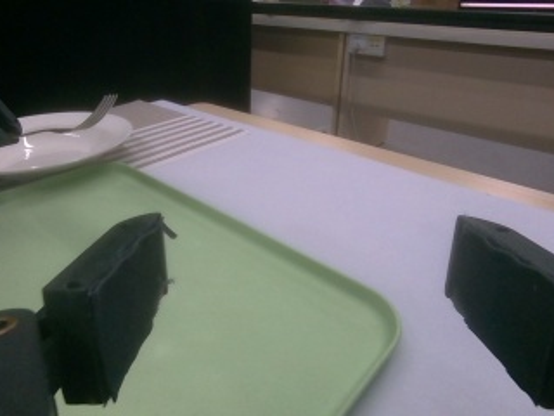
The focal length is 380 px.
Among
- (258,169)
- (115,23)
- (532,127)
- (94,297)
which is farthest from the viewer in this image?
(532,127)

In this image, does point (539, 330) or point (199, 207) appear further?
point (199, 207)

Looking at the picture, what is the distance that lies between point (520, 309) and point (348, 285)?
196mm

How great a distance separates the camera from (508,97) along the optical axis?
59.02 inches

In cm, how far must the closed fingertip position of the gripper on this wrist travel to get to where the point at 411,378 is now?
15.9

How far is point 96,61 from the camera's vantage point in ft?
2.38

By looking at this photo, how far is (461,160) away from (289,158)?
1524 mm

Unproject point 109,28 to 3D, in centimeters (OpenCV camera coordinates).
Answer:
(-32.9, -35.3, 73.1)

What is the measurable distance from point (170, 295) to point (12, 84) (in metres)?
0.58

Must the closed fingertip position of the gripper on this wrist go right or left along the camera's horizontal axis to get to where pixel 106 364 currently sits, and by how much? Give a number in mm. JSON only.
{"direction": "left", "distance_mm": 38}

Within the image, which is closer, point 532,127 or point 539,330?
point 539,330

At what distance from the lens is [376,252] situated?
0.32 metres

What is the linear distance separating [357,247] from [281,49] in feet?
5.90

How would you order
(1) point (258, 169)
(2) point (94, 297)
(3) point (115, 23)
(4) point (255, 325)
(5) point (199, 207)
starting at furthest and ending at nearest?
(3) point (115, 23) > (1) point (258, 169) > (5) point (199, 207) > (4) point (255, 325) > (2) point (94, 297)

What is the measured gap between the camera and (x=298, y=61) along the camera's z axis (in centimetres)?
189.7

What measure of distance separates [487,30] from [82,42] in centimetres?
142.6

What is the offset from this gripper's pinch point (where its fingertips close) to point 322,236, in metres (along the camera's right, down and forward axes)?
(0.034, 0.019, 0.229)

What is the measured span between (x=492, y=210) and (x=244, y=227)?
255 millimetres

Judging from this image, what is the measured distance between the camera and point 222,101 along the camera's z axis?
107.5cm

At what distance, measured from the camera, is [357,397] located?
0.20 m

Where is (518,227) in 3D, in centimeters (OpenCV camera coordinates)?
(23.0, 1.9, 36.0)

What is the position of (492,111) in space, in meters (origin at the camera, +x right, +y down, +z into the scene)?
(0.883, -0.394, 1.546)

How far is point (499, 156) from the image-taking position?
1655mm

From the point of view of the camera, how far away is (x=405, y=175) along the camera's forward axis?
45.0 cm

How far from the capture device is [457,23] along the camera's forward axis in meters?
1.48

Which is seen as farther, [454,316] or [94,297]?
[454,316]

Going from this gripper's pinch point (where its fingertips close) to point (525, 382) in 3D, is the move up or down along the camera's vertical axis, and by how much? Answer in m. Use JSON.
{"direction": "down", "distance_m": 0.029}
